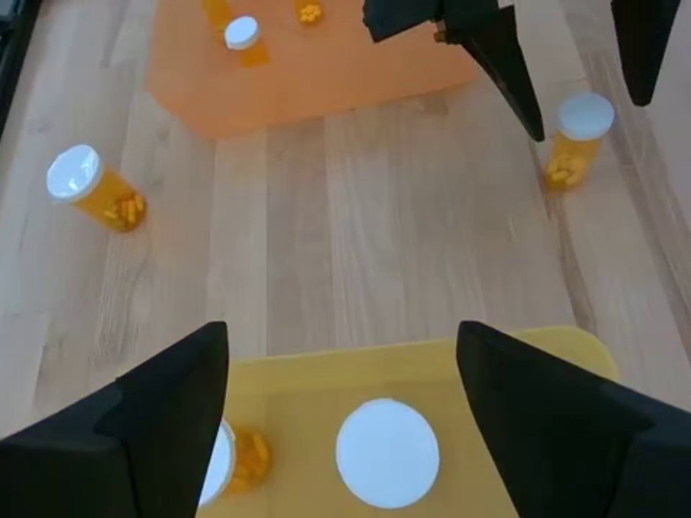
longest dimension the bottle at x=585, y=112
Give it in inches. 2.4 in
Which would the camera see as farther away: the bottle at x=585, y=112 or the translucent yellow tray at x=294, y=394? the translucent yellow tray
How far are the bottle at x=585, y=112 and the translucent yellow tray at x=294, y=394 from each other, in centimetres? 22.8 cm
